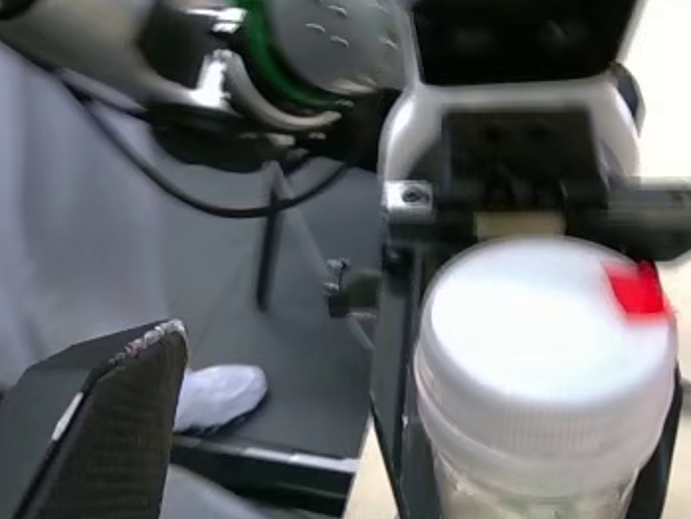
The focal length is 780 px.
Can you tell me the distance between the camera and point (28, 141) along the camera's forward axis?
88.4 centimetres

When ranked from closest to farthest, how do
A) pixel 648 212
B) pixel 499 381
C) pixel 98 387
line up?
1. pixel 98 387
2. pixel 499 381
3. pixel 648 212

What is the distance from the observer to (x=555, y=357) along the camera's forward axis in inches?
3.99

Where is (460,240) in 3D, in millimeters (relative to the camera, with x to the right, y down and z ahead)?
(25, -4, 170)

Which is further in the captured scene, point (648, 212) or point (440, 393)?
point (648, 212)

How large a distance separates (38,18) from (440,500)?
272 mm

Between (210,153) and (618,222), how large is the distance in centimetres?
26.1

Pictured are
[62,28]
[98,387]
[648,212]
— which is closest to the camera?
[98,387]

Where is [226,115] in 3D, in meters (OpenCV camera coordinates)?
(-0.055, -0.066, 0.366)

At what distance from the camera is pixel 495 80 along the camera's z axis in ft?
0.55

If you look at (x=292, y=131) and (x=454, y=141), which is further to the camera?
(x=292, y=131)

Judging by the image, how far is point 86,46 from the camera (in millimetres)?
341

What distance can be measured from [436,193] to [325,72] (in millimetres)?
160

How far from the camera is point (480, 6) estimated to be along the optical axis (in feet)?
0.45

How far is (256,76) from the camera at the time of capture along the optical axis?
34.3 centimetres

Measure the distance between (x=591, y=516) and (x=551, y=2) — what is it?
0.09m

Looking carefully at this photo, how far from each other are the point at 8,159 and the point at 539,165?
82.3cm

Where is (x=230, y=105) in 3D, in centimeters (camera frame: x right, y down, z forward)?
(-5.3, -7.0, 36.1)

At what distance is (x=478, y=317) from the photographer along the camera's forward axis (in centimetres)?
10.8

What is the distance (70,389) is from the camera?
7.4cm

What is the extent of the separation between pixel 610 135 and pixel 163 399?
12.5cm

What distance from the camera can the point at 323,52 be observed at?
1.016 feet
